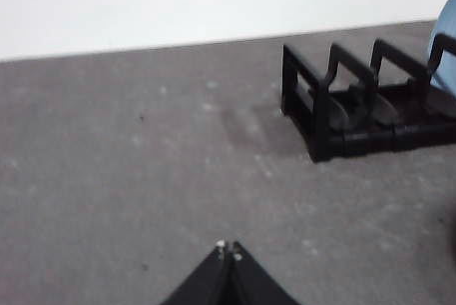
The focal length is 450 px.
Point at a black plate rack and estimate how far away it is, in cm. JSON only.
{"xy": [364, 119], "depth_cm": 41.7}
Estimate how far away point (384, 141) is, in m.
0.426
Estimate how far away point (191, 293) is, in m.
0.098
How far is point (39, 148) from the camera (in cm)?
45.7
